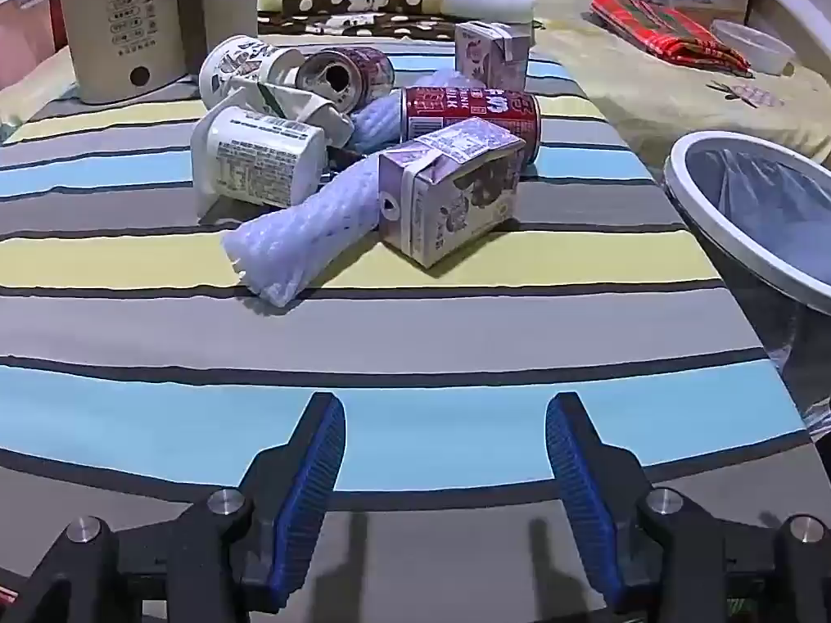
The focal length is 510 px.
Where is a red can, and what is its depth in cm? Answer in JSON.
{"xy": [425, 107], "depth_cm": 29.0}
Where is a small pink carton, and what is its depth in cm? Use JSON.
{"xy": [448, 185], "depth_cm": 22.4}
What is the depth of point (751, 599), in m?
0.061
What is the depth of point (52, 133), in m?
0.352
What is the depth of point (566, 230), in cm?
28.3
